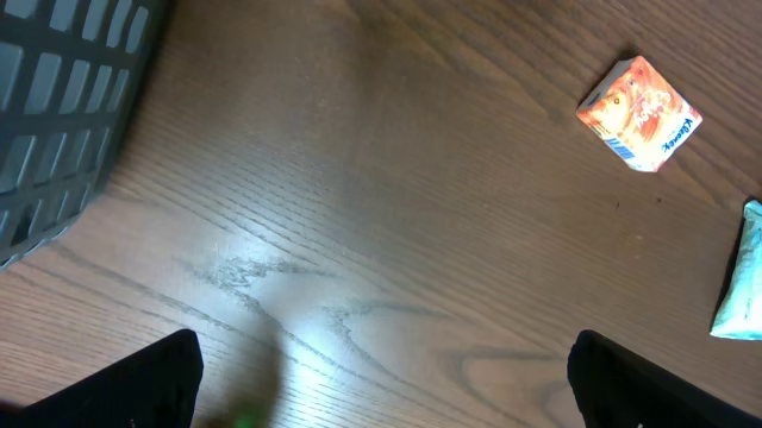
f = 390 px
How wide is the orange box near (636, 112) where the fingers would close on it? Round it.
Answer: About 7 cm.
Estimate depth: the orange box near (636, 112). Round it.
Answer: About 28 cm.
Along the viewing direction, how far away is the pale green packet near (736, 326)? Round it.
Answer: About 37 cm.
